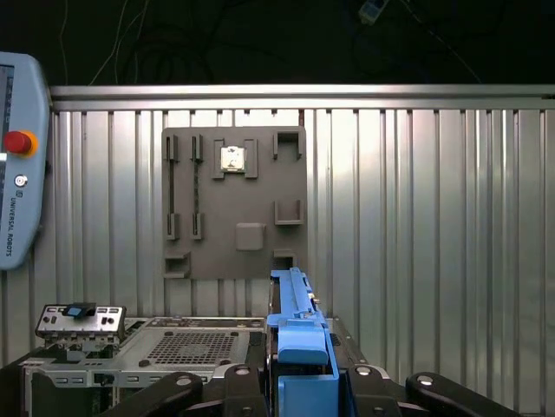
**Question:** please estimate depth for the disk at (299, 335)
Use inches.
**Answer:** 5.0 inches

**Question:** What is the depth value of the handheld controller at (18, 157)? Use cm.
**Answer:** 45.7 centimetres

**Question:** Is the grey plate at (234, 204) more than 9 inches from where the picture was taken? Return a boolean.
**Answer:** true

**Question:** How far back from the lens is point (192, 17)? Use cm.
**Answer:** 130.7 centimetres

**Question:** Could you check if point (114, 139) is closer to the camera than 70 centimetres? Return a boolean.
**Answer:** true

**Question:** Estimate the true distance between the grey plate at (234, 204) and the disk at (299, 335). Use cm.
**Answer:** 37.1 centimetres

